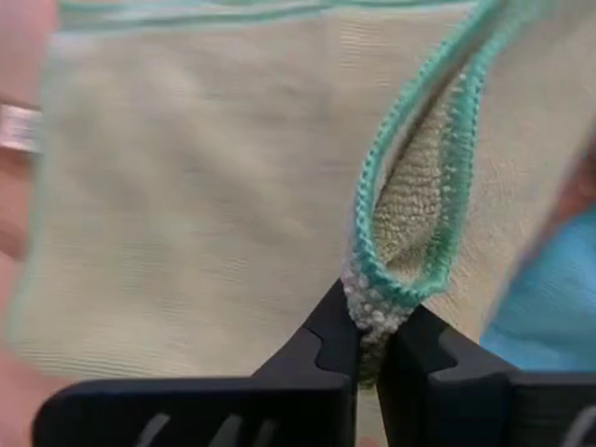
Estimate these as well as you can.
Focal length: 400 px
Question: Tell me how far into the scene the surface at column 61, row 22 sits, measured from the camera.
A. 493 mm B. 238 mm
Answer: B. 238 mm

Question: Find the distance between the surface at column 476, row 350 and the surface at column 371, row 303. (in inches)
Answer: 0.9 in

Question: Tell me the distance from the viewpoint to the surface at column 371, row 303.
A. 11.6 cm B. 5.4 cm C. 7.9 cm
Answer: C. 7.9 cm

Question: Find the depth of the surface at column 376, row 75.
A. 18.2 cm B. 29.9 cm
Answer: A. 18.2 cm

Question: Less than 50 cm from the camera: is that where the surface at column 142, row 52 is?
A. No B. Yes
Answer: B. Yes

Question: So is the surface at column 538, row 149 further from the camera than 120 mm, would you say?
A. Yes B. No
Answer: A. Yes

